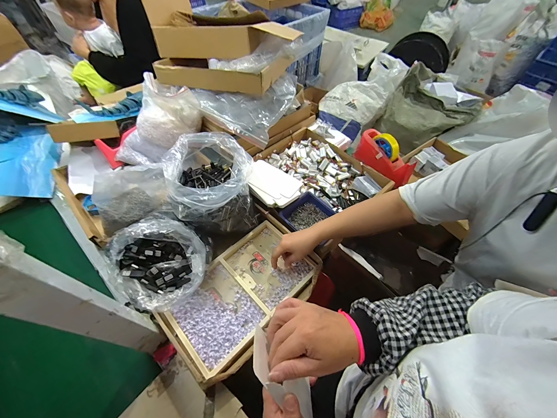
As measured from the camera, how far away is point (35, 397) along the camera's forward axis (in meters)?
0.446

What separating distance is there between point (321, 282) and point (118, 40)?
142.7 cm

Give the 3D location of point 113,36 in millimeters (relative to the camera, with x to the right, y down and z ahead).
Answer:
(-764, -800, 1088)

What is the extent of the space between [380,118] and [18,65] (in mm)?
2261

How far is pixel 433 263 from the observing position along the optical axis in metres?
1.075

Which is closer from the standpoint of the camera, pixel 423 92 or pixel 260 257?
pixel 260 257

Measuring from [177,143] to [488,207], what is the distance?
2.115ft

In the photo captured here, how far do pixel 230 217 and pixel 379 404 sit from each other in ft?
1.418

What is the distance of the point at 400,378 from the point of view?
241 mm

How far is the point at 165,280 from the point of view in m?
0.530

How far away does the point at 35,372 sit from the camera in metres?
0.473

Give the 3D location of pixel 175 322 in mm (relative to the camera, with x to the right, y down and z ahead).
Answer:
(-218, 239, 494)

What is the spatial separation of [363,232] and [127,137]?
74.4cm

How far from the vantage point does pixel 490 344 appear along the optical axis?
0.210 m

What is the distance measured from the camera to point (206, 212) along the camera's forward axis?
1.757ft

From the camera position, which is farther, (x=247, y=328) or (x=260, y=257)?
(x=260, y=257)

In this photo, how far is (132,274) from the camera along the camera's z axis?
52.0cm

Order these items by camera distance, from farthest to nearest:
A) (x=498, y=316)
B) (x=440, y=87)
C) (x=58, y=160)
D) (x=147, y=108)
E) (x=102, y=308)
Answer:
(x=440, y=87) → (x=58, y=160) → (x=147, y=108) → (x=102, y=308) → (x=498, y=316)

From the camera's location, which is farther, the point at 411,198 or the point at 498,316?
the point at 411,198

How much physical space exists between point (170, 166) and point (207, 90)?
0.339 meters

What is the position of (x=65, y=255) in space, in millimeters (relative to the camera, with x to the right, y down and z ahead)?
(-581, 127, 639)

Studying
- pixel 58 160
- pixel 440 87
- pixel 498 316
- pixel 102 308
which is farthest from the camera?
pixel 440 87

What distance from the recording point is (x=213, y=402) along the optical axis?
0.440 metres
